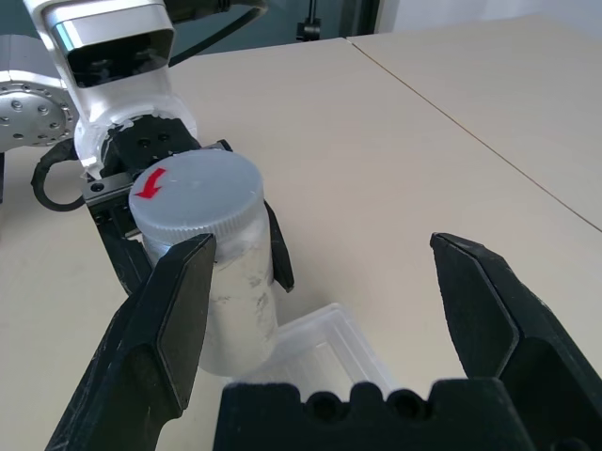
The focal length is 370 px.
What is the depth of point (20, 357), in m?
0.30
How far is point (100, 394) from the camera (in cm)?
6.6
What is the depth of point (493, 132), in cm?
57.0
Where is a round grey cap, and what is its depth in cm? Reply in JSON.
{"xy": [193, 193], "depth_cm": 15.5}
